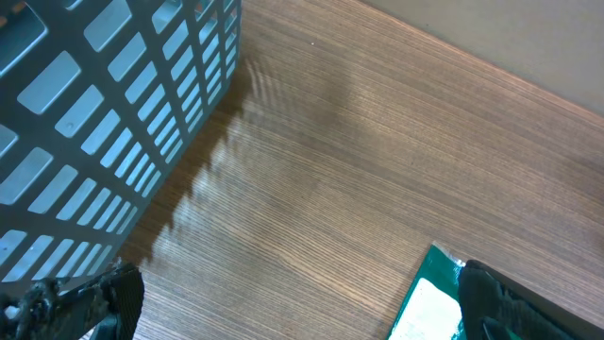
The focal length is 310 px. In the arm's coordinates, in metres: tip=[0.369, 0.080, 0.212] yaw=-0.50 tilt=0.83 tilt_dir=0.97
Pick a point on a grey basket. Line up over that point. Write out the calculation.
Grey basket: pixel (118, 65)
Going straight down, the gripper lands at: (276, 286)
Error right in the image ≈ -0.092 m
Error up in the image ≈ 0.104 m
Image right, in the arm's axes = (cos(yaw), sin(yaw)) = (cos(-0.50), sin(-0.50)) = (0.878, -0.479)
Image up, in the arm's axes = (-sin(yaw), cos(yaw)) = (0.479, 0.878)
Move = error right * image right + error up * image up = -0.092 * (0.878, -0.479) + 0.104 * (0.479, 0.878) = (-0.031, 0.135) m
New position = tip + move = (0.369, 0.080) + (-0.031, 0.135) = (0.338, 0.215) m
Length of the move = sqrt((-0.031)^2 + 0.135^2) = 0.139 m
Lined up before moving (within 0.02 m)? 0.139 >= 0.02, so no
